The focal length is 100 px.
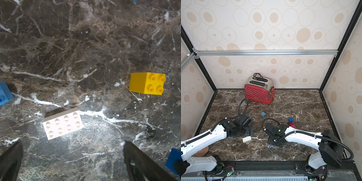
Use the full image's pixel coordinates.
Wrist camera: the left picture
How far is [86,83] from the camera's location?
18.9cm

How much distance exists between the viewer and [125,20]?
0.195m

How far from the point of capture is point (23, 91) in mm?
160

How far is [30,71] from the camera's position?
15.9 centimetres

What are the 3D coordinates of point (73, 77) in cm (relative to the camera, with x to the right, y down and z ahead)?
(-3.2, -2.2, 18.1)

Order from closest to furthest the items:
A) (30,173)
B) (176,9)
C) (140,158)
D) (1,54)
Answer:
(140,158)
(1,54)
(30,173)
(176,9)

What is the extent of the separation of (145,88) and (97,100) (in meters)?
0.078

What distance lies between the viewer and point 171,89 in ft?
0.789

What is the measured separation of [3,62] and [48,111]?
0.107 m

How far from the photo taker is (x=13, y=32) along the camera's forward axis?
0.144 metres

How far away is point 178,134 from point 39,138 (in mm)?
298

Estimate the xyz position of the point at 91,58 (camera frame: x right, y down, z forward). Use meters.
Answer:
(0.001, -0.054, 0.186)

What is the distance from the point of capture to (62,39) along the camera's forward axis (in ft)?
0.550

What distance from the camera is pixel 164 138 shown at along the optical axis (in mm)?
253

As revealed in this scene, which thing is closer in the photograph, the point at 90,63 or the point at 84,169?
the point at 90,63

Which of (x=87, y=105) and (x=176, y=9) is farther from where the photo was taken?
(x=176, y=9)

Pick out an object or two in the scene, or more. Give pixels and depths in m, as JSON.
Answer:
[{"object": "yellow brick", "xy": [147, 83], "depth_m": 0.175}, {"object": "white brick", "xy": [62, 122], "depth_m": 0.167}]

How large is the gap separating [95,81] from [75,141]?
0.381 feet
